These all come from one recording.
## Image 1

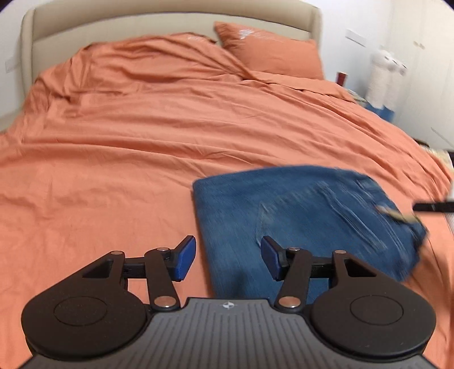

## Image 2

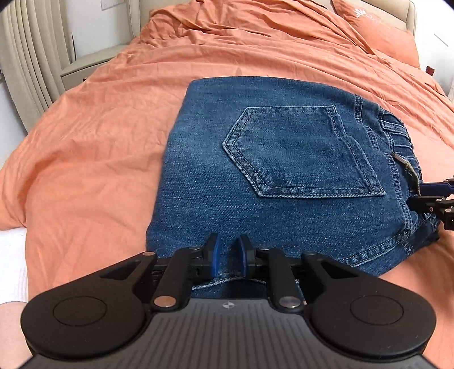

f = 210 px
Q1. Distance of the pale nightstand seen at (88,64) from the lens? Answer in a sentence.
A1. From the lens, the pale nightstand seen at (88,64) is about 79.1 cm away.

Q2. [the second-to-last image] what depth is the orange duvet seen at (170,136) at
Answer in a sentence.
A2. The orange duvet seen at (170,136) appears at a camera distance of 40.4 cm.

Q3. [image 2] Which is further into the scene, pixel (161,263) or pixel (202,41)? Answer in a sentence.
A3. Between pixel (161,263) and pixel (202,41), the greater distance from the camera belongs to pixel (202,41).

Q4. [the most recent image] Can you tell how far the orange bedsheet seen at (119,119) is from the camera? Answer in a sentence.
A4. The orange bedsheet seen at (119,119) appears at a camera distance of 23.5 cm.

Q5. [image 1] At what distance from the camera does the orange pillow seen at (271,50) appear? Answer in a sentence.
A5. The estimated depth of the orange pillow seen at (271,50) from the camera is 91.5 cm.

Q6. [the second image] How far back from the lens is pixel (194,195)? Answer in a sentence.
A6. In camera coordinates, pixel (194,195) has a depth of 15.2 cm.

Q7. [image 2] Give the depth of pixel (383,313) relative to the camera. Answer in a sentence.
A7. Relative to the camera, pixel (383,313) sits at a depth of 4.4 cm.

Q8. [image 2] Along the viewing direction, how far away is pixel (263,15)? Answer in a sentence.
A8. The distance from the camera to pixel (263,15) comes out to 60.4 cm.

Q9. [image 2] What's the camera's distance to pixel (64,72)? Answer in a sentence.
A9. Pixel (64,72) has a depth from the camera of 77.2 cm.

